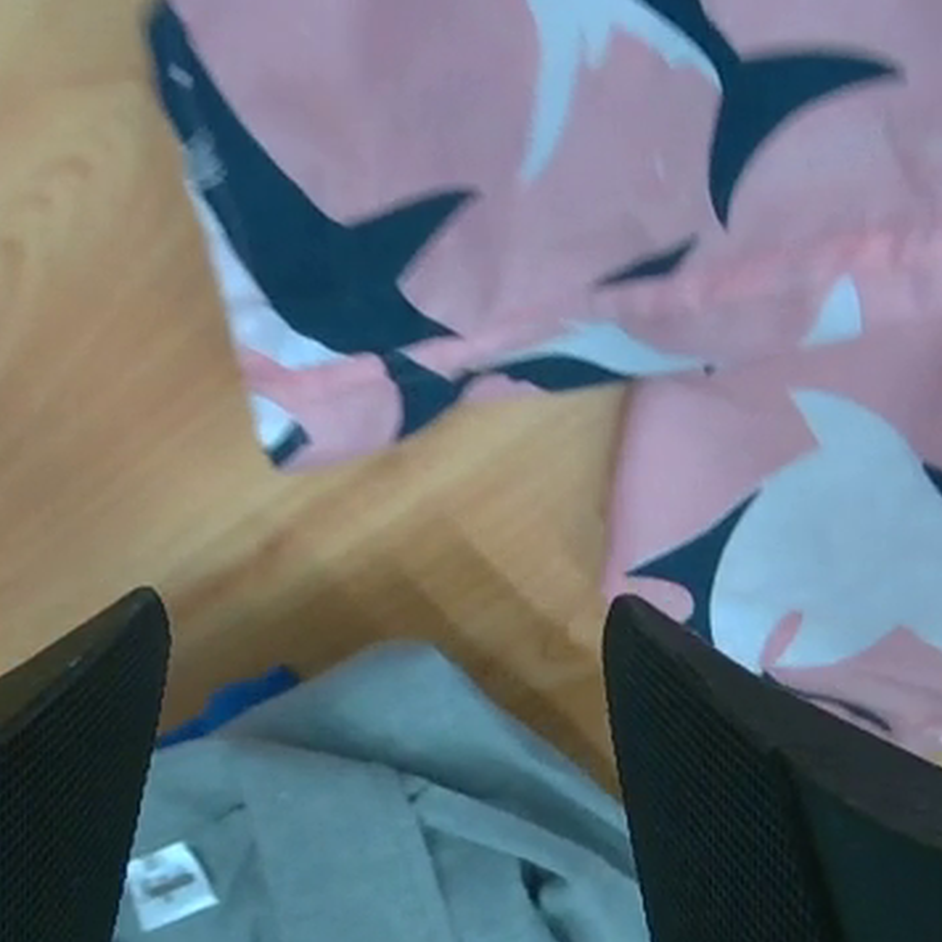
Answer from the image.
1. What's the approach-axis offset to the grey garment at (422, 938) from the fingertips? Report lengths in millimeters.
12 millimeters
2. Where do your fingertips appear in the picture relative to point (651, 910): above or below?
Above
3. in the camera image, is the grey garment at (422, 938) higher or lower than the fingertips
Lower
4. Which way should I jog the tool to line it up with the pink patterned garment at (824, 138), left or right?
Right
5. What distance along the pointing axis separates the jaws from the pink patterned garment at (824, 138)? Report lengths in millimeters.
112 millimeters
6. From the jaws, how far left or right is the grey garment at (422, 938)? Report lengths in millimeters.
10 millimeters right
